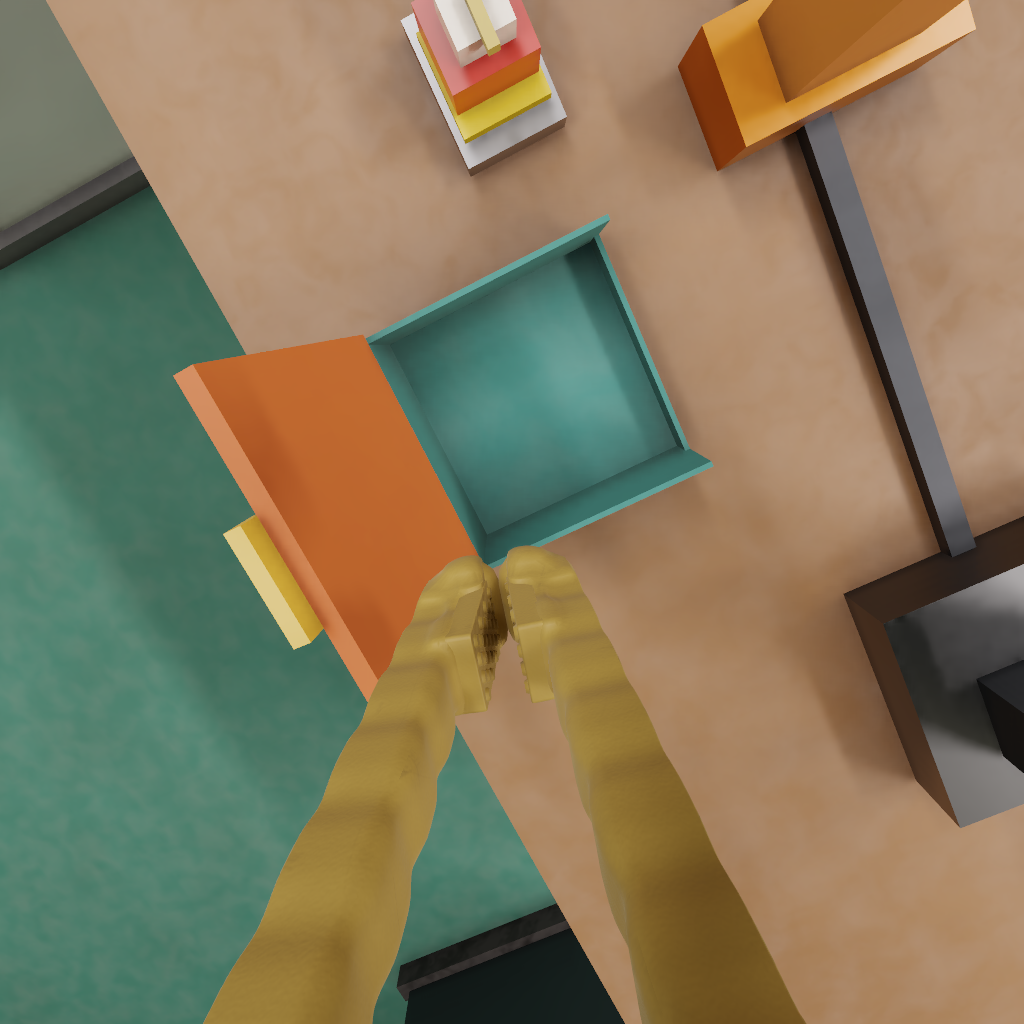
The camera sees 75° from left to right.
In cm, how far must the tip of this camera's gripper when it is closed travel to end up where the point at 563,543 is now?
27.5

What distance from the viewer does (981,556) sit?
42.0 centimetres

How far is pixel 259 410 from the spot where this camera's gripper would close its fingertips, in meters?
0.117

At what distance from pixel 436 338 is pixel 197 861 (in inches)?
54.42

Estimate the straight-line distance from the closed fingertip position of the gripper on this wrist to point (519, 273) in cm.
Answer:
25.3

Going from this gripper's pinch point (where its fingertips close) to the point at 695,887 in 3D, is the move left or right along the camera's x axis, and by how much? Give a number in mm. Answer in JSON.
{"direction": "right", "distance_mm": 21}

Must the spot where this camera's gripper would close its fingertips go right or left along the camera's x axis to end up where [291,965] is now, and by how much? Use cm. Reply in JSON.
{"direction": "left", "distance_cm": 2.0}

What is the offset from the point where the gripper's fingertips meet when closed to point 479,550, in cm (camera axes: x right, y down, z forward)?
(-1.7, -0.1, 21.5)

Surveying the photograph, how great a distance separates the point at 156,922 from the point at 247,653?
656 millimetres

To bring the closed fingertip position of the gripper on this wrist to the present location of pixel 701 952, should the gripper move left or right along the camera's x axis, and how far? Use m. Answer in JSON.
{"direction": "right", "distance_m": 0.020}

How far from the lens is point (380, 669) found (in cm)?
23.6

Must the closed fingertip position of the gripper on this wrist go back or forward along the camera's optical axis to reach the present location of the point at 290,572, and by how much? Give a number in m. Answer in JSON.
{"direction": "forward", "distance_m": 0.052}

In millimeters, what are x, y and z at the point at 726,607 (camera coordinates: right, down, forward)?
(145, 65, 455)

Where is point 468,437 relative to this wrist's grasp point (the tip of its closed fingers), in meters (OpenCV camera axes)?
(-0.025, -0.070, 0.251)

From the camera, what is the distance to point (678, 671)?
46.7cm

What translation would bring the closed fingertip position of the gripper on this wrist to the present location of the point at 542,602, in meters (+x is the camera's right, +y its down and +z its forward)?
(0.009, -0.003, -0.028)

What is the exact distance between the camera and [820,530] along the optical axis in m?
0.442

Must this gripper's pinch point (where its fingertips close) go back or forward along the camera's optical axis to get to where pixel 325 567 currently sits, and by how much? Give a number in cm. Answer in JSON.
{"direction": "forward", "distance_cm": 5.8}

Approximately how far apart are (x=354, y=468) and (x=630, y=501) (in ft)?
0.516

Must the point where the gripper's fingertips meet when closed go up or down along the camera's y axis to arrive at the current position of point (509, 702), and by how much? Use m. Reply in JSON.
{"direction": "down", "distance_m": 0.111}
